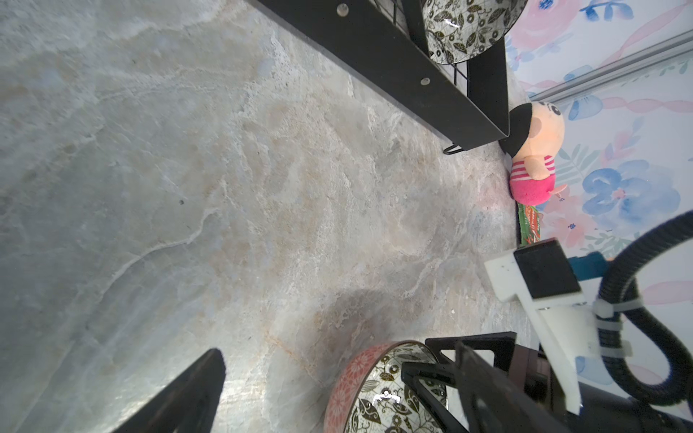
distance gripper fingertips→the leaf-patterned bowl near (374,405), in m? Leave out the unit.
0.166

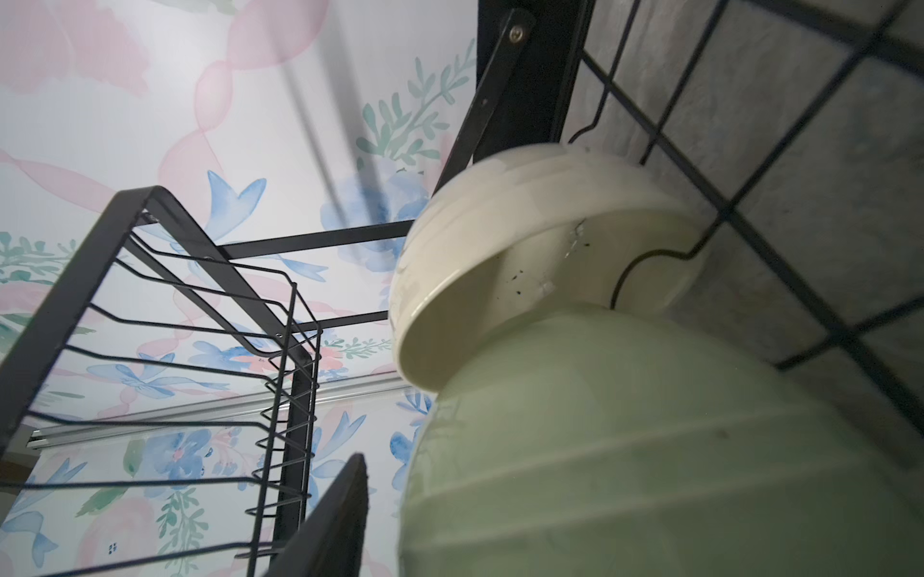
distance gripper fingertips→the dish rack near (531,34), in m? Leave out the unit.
0.171

